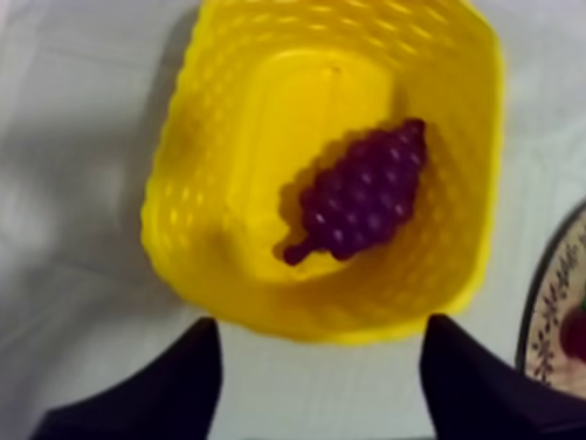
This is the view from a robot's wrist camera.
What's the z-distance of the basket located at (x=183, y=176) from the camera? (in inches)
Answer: 9.8 inches.
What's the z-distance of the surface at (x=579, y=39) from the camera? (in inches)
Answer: 15.1 inches.
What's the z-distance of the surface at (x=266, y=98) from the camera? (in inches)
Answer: 13.7 inches.
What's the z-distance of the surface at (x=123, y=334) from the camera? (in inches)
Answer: 13.0 inches.
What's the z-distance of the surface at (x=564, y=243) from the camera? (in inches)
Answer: 13.7 inches.
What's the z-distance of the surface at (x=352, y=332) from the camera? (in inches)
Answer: 9.0 inches.
